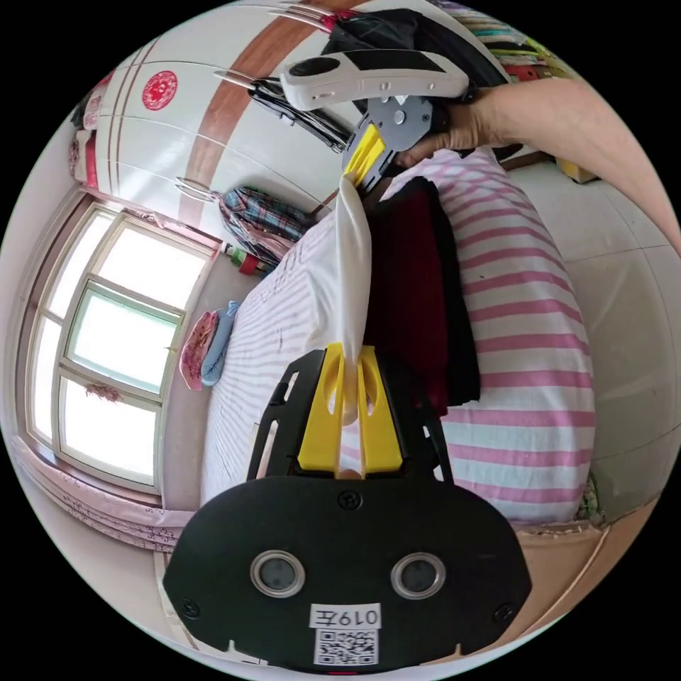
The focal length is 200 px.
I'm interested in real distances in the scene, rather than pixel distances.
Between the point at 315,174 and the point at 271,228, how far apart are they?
673 millimetres

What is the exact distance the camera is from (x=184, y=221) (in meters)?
1.766

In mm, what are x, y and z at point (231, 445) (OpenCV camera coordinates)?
(-768, 685, 1154)

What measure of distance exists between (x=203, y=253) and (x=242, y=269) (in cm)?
87.5

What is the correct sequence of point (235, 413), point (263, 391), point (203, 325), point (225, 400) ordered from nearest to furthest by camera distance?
1. point (263, 391)
2. point (235, 413)
3. point (225, 400)
4. point (203, 325)

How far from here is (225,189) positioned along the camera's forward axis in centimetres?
142.4

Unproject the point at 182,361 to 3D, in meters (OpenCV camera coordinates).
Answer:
(-1.536, 0.150, 1.548)

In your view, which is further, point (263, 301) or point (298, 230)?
point (298, 230)

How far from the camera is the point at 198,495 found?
1613mm

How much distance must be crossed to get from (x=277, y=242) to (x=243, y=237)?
17.44 inches

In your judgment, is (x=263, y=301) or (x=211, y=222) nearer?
(x=263, y=301)

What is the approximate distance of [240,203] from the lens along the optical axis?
4.818 feet

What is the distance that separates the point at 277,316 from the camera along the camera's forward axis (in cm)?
105.0

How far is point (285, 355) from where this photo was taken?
85.7 cm

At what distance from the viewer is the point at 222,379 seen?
5.604 ft

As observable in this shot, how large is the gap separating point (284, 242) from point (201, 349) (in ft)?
4.369

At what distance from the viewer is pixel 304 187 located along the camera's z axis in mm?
1480

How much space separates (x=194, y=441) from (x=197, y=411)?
1.216ft

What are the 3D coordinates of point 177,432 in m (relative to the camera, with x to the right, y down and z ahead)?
(-1.940, 1.015, 1.729)

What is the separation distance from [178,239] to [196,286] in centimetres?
90.6

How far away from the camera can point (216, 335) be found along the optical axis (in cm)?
171.6

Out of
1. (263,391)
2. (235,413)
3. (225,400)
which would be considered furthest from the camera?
(225,400)

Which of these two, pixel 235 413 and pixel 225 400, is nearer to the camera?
pixel 235 413
